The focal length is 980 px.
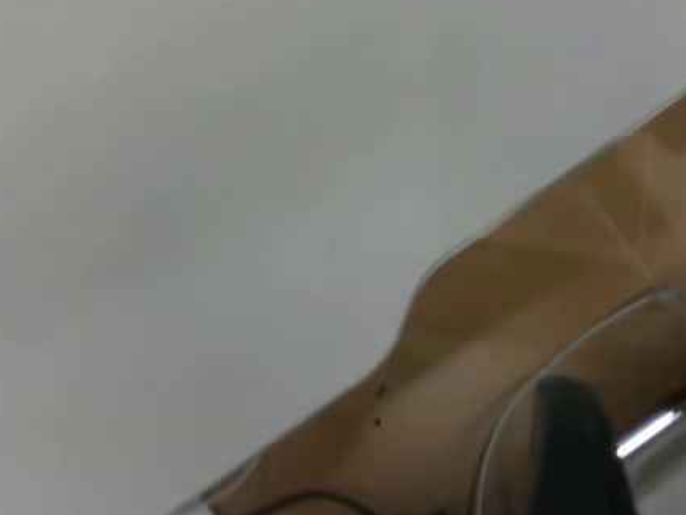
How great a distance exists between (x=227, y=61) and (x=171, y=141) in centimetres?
4.6

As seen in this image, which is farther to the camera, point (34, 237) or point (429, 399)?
point (429, 399)

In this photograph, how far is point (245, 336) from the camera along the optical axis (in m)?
0.439

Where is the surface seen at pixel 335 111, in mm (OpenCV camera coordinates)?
(-4, -69, 456)

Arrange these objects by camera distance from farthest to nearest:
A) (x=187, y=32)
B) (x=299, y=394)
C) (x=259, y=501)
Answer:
(x=259, y=501) → (x=187, y=32) → (x=299, y=394)

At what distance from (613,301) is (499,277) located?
0.158m

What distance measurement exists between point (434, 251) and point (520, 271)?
892mm

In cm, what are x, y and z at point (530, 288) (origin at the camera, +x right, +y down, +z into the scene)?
(25.2, 4.2, 130.9)

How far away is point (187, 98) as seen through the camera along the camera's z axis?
460 millimetres

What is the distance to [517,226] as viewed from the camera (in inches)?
52.24

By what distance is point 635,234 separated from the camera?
132.6 centimetres

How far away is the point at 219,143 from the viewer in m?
0.456

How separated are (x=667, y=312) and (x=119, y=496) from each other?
1027 mm

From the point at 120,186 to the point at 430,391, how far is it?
880mm

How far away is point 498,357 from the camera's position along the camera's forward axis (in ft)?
4.235

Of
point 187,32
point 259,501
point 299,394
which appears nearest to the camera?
point 299,394

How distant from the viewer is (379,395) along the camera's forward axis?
128.0cm

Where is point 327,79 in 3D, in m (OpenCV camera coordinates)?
(-0.008, -0.084, 0.459)

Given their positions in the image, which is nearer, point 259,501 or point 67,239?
point 67,239

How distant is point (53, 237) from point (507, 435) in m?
0.373

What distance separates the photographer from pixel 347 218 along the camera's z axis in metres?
0.447

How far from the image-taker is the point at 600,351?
1.297 m
